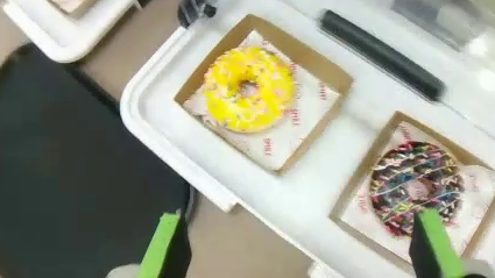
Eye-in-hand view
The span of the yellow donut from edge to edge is 8 centimetres.
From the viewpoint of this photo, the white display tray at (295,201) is 39 centimetres away.
